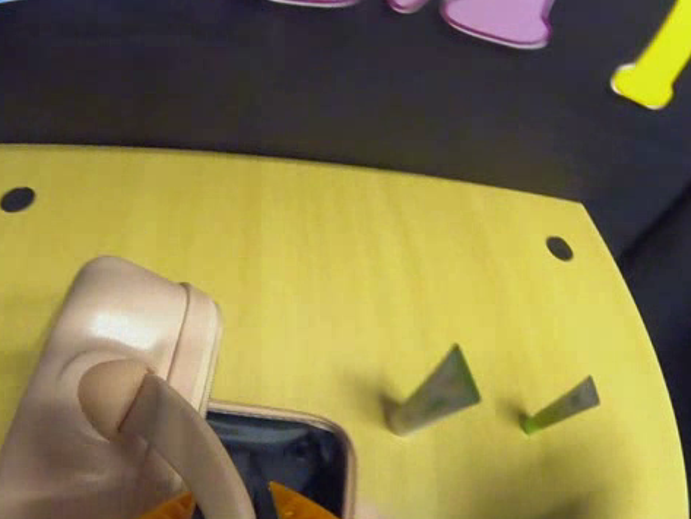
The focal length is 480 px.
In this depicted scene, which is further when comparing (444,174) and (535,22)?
(444,174)

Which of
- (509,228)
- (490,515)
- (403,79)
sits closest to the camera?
(490,515)

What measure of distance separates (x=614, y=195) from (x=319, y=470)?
30.95 inches

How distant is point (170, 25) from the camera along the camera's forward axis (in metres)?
0.431

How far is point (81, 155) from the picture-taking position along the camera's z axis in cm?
61.3

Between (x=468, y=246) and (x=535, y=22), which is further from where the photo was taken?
(x=468, y=246)

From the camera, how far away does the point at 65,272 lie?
0.484 metres

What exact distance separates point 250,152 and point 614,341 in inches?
25.78

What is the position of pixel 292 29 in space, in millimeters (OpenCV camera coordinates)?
(-44, -292, 466)

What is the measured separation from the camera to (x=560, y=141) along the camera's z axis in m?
0.667

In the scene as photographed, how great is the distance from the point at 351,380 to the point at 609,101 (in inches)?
22.95

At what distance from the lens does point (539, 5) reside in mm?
445

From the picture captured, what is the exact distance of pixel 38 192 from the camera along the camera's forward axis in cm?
54.9

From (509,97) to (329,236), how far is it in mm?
339

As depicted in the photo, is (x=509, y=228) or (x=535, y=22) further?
(x=509, y=228)

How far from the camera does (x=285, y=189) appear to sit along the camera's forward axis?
2.199ft

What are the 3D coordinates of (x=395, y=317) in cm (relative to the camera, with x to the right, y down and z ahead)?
(6.3, 8.0, 57.1)

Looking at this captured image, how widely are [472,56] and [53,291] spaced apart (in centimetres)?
60.5

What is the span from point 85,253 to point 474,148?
22.87 inches

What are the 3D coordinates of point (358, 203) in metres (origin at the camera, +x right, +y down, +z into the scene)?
(0.021, -0.093, 0.687)

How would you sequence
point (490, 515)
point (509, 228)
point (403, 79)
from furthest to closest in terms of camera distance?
point (509, 228), point (403, 79), point (490, 515)

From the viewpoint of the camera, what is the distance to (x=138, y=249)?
0.538 meters

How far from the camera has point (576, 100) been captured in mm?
585
